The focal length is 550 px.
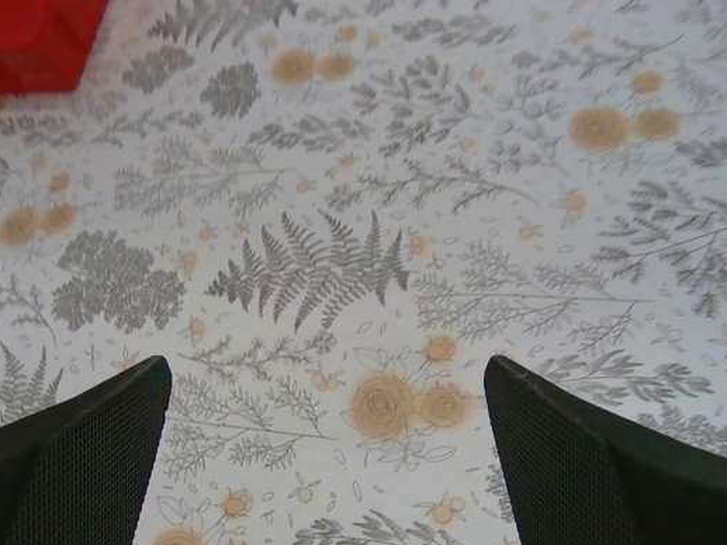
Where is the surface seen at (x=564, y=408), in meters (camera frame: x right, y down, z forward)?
(0.038, 0.026, 0.106)

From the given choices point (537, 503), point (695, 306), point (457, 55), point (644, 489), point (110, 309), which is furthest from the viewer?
point (457, 55)

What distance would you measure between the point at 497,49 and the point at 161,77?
1.012ft

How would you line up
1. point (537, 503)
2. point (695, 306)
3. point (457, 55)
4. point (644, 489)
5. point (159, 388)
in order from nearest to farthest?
point (644, 489)
point (537, 503)
point (159, 388)
point (695, 306)
point (457, 55)

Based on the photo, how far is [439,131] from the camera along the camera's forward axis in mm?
452

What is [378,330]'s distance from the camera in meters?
0.393

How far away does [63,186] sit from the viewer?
49.0cm

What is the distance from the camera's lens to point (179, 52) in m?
0.533

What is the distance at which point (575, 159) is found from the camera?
1.389 feet

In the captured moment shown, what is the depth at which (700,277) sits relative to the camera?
37.5cm

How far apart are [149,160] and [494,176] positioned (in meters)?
0.296

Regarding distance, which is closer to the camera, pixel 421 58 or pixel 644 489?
pixel 644 489

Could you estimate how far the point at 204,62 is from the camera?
20.60 inches

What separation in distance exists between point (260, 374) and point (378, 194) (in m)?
0.165

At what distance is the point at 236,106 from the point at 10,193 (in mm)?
228

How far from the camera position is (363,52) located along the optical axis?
1.627 feet

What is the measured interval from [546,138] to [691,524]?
0.405m

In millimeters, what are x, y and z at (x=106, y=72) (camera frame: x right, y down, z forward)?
(-255, -199, 539)

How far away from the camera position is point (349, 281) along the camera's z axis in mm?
411

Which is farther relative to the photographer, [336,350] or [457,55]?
[457,55]

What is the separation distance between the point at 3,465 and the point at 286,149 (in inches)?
16.38

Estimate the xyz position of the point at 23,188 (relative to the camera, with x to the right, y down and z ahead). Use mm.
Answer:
(-317, -78, 497)

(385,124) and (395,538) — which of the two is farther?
(385,124)
